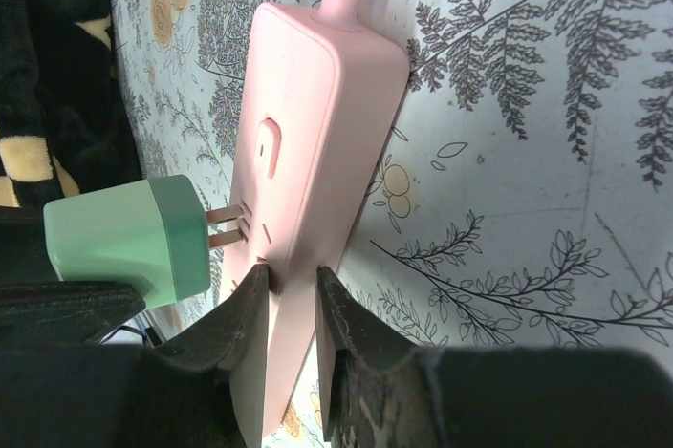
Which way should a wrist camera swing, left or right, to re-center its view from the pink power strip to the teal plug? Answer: Left.
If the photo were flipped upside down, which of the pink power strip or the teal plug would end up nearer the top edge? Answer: The teal plug.
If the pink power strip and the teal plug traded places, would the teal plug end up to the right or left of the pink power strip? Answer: Right.
